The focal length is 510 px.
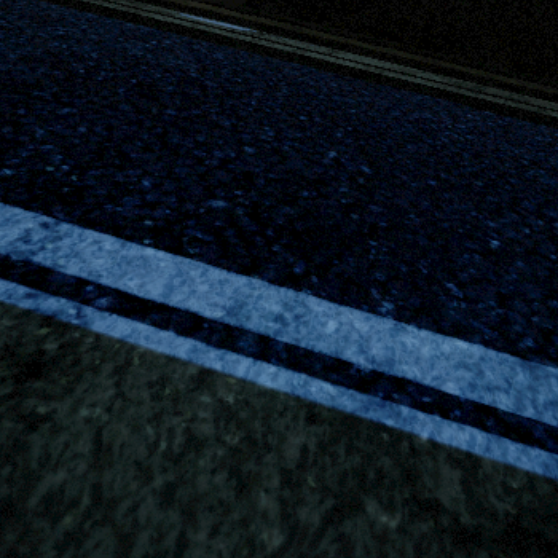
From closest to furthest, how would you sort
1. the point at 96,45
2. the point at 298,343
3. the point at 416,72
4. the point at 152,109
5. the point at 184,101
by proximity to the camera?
the point at 298,343
the point at 152,109
the point at 184,101
the point at 96,45
the point at 416,72

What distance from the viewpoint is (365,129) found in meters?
2.37

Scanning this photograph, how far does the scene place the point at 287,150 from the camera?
1.97 m

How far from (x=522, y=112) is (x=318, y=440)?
317 centimetres

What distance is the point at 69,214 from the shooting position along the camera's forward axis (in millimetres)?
1345

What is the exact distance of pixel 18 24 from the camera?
2.79 metres

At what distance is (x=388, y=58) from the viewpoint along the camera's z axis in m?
4.15

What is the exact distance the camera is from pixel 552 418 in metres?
1.07

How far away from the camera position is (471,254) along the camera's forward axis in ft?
5.13

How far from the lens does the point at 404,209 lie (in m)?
1.73

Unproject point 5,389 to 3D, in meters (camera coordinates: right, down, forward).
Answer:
(-0.45, 0.18, 0.90)

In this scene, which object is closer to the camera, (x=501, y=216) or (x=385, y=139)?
(x=501, y=216)

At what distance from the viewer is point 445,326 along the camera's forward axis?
4.11ft

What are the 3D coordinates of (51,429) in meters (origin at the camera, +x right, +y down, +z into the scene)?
(-0.36, 0.23, 0.87)

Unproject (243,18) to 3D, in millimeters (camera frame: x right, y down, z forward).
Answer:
(-320, -2328, 4266)

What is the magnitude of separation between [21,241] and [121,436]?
0.60 m

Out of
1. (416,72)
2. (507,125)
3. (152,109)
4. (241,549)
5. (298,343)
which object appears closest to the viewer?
(241,549)

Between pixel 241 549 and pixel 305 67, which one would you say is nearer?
pixel 241 549

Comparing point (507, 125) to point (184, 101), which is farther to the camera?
point (507, 125)

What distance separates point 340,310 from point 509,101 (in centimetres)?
307

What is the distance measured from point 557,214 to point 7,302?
1.88 meters

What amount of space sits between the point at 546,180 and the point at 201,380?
6.39ft

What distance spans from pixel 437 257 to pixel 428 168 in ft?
2.41
